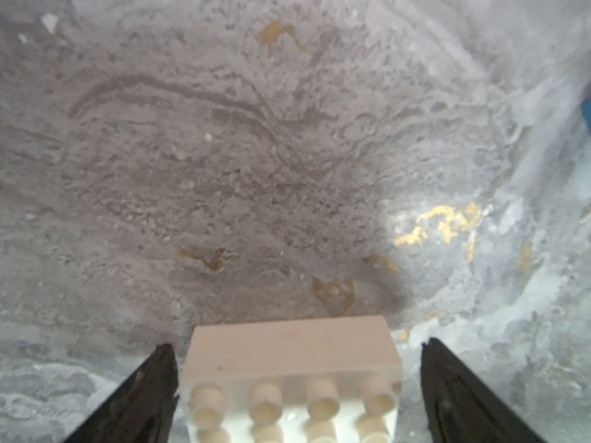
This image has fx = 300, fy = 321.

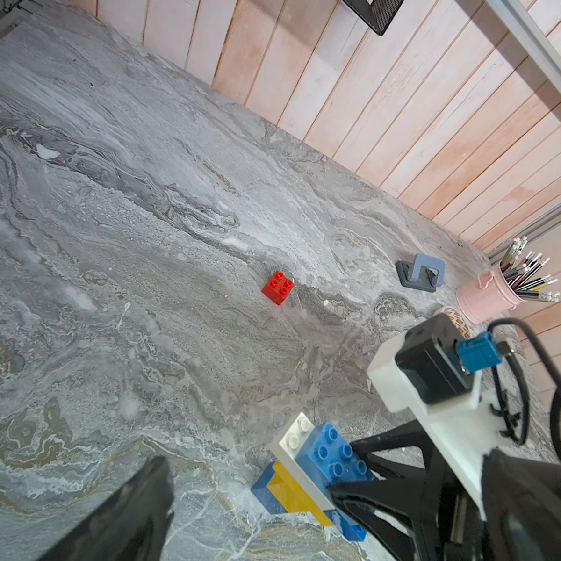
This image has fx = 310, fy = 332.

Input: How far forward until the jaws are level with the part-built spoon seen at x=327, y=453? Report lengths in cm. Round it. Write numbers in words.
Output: Nine centimetres
